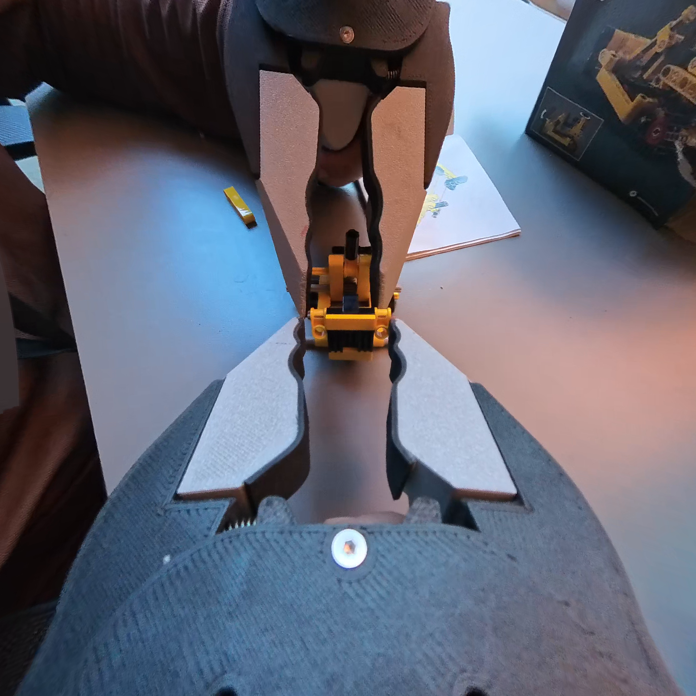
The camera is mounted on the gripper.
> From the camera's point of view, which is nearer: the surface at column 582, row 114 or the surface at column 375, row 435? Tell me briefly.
The surface at column 375, row 435 is in front.
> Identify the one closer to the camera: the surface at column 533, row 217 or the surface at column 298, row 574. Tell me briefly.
That's the surface at column 298, row 574.
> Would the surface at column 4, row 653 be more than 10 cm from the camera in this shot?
Yes.
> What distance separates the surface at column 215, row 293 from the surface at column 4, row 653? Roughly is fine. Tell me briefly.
Looks like 23 cm.
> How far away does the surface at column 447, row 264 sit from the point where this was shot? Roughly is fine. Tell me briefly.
I'd estimate 21 cm.
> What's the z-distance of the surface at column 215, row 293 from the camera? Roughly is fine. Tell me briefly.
I'd say 20 cm.
